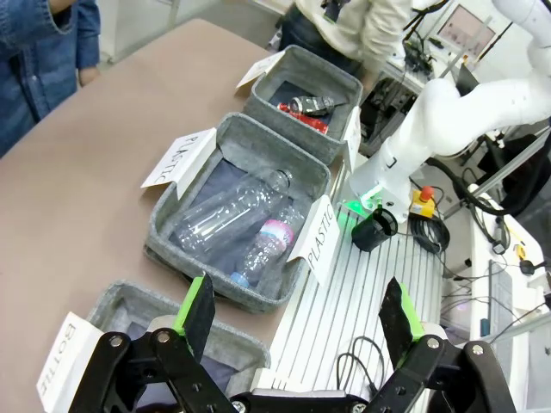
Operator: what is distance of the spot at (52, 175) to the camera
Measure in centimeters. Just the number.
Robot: 45.3
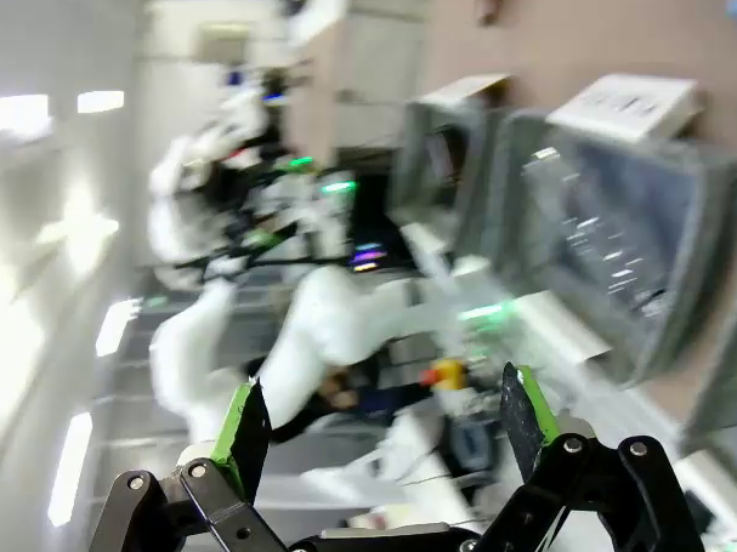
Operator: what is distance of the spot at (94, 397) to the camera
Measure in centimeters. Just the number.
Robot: 313.8
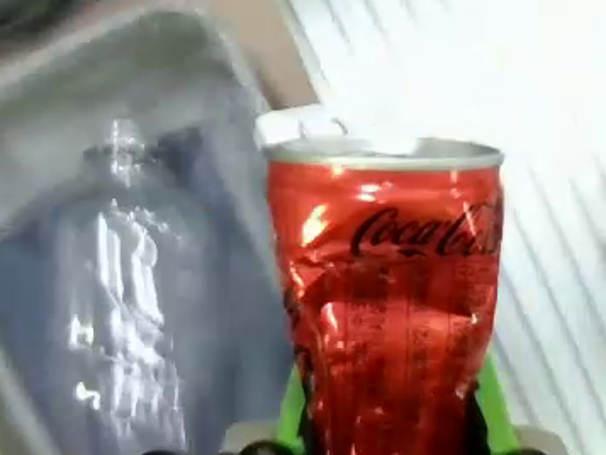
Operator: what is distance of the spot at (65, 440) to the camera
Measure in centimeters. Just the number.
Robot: 33.0
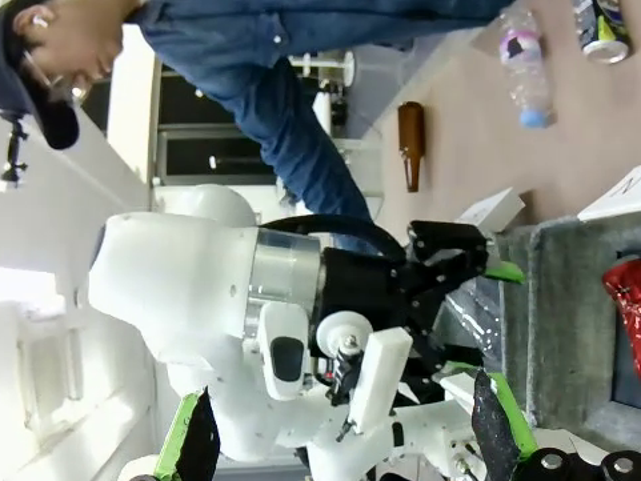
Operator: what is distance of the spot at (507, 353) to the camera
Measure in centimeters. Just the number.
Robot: 52.1
